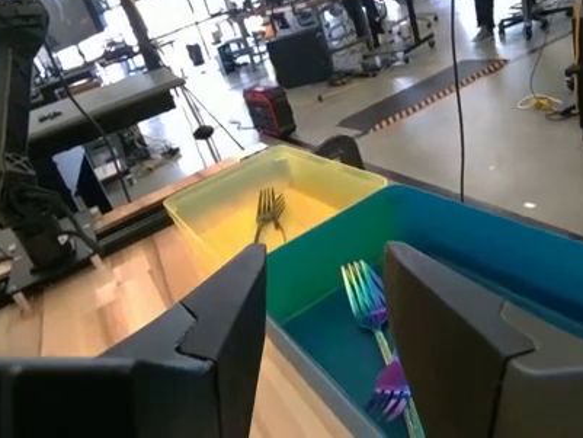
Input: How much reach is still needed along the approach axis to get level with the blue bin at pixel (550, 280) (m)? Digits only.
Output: 0.192
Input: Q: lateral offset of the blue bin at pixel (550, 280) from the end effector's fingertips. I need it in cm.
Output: right 17.8
